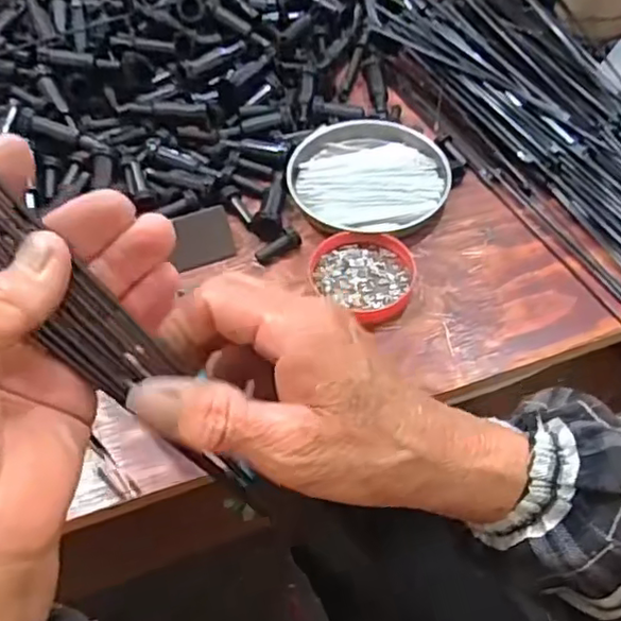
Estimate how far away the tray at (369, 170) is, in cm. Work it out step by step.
Edges: (286, 176), (452, 176)
Real size ≈ 14.2 cm
Apparent size = 452 - 286 = 166 px
Focal length ≈ 650 px
Distance = focal length · real size / apparent size = 650 · 14.2 / 166 = 55.6 cm
